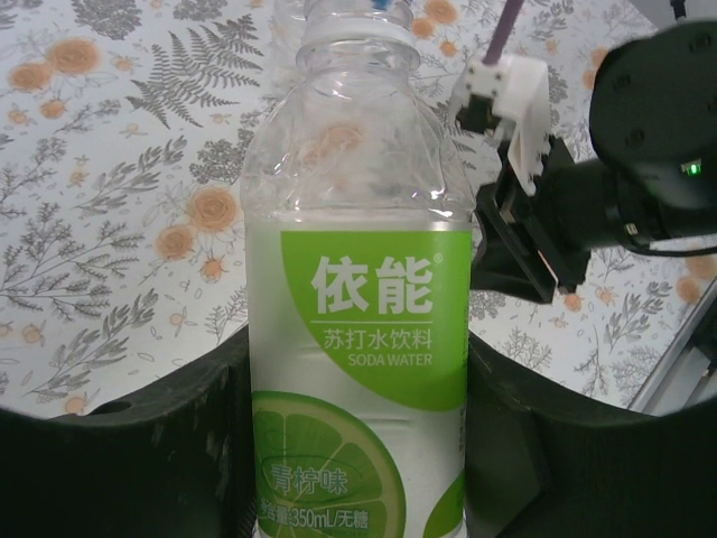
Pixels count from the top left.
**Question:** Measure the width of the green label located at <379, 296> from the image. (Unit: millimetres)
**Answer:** 37

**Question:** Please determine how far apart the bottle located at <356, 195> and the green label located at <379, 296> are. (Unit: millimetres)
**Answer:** 22

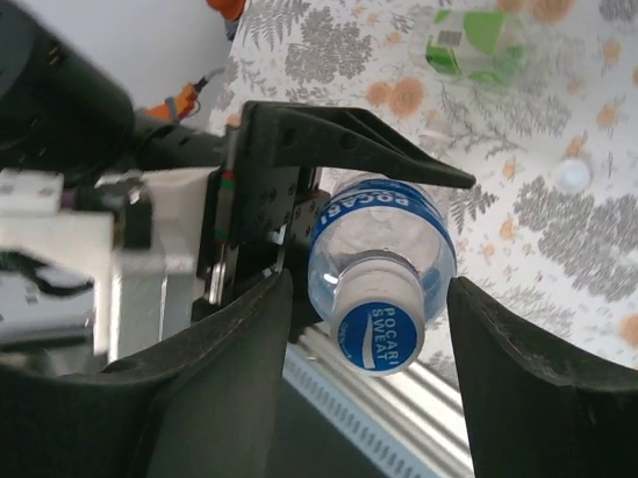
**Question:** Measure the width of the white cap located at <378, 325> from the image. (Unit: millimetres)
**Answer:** 27

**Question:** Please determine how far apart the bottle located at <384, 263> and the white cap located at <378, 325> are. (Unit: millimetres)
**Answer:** 24

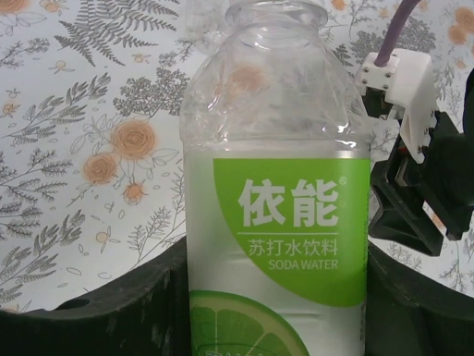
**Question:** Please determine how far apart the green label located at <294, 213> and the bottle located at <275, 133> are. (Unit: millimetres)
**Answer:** 21

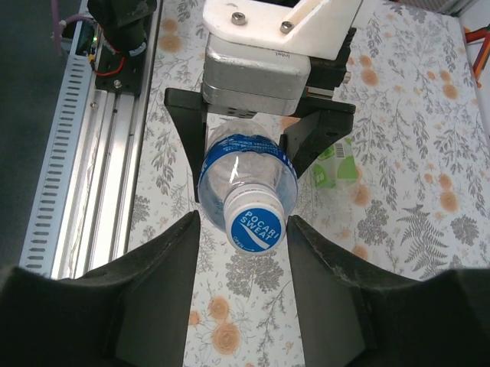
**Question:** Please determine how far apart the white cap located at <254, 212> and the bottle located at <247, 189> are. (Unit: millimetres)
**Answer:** 16

